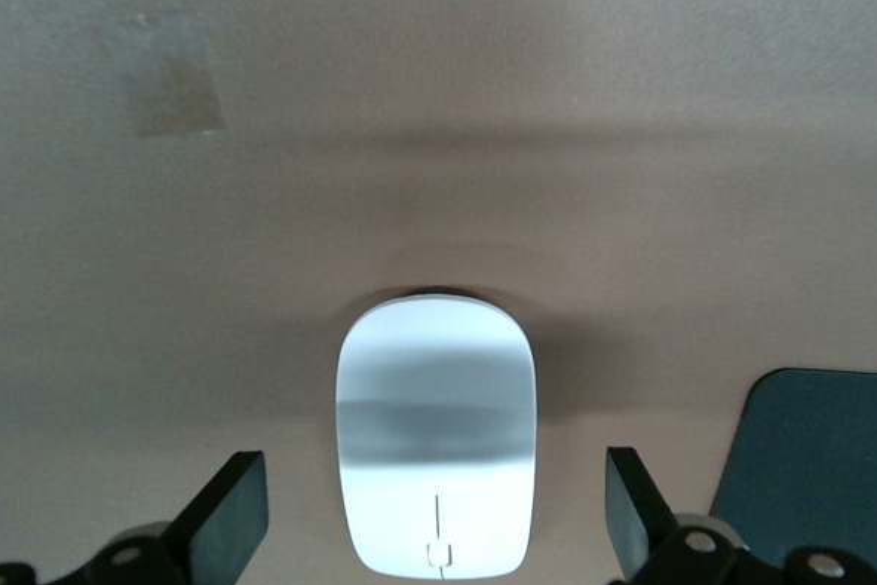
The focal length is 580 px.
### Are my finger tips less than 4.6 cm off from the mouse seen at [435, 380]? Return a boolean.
true

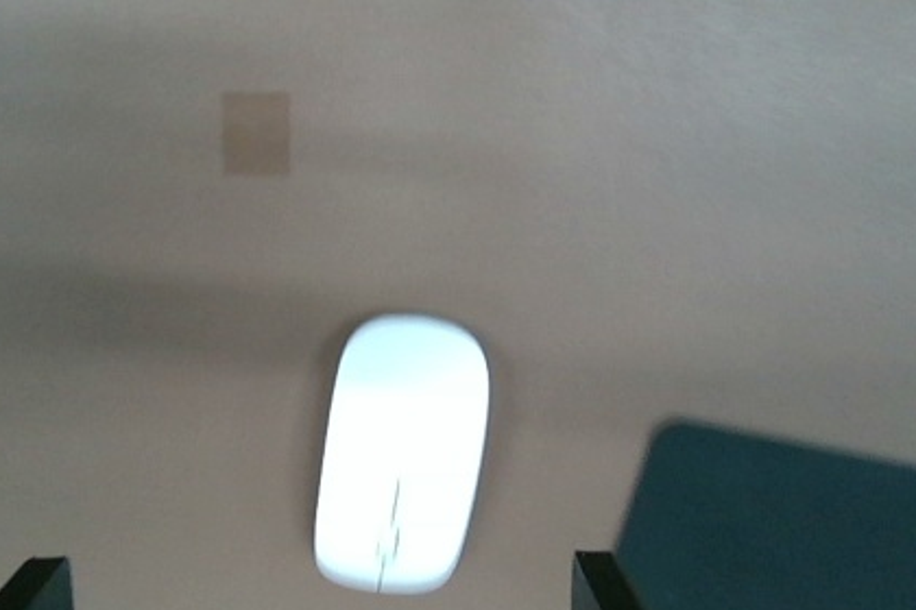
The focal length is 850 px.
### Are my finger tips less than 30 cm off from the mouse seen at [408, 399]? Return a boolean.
true

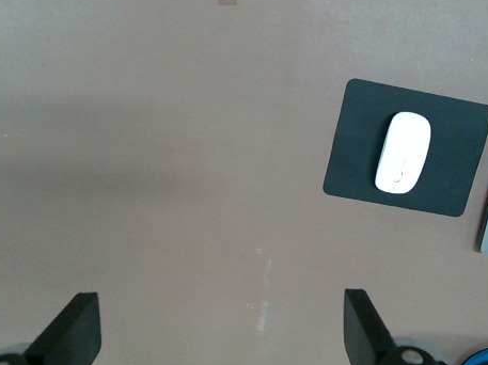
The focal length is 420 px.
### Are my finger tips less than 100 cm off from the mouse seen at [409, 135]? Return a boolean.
true

